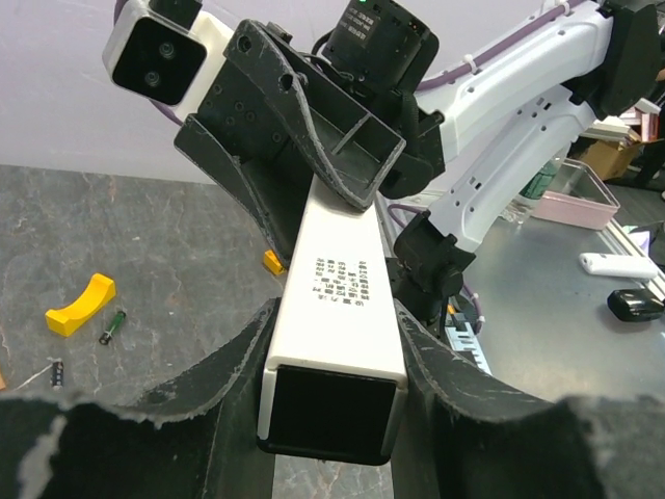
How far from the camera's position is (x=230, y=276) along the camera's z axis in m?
0.607

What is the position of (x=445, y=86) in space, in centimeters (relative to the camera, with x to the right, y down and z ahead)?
(9.5, -13.6, 37.5)

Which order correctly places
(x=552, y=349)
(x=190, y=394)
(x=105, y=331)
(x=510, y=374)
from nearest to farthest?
(x=190, y=394) → (x=105, y=331) → (x=510, y=374) → (x=552, y=349)

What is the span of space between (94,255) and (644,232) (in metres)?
2.179

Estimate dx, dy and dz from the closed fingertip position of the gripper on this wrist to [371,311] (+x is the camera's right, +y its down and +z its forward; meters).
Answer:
(0.009, -0.004, -0.039)

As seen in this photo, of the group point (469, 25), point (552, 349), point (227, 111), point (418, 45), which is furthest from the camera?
point (469, 25)

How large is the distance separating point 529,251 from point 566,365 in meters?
0.245

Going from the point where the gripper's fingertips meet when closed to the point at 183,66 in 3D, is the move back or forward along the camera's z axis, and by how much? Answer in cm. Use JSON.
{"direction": "forward", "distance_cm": 10.2}

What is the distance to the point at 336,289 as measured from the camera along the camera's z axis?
118 mm

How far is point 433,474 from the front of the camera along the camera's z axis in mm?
70

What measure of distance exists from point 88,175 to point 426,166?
0.578m

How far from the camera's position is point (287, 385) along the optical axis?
0.091m

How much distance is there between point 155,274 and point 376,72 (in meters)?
0.414

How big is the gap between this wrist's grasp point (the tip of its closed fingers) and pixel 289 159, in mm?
97

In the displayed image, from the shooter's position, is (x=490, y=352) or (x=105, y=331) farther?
(x=490, y=352)

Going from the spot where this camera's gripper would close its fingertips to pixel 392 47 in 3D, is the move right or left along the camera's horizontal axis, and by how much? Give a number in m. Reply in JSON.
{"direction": "right", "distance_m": 0.038}

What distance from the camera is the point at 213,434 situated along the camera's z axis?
60 mm

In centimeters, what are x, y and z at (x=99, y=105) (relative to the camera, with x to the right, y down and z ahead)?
(-35.5, -21.9, 68.4)

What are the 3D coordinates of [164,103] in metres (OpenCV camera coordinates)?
(-0.097, -0.084, 0.259)

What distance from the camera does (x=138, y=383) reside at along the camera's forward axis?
46.8cm

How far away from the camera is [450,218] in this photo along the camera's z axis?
1.662 ft

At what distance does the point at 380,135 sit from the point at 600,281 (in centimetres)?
71.0

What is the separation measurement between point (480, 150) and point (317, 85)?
65.1 centimetres

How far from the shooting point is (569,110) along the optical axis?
0.434m

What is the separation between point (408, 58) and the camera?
294mm

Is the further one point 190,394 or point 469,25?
point 469,25

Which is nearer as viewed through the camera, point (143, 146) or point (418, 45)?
point (418, 45)
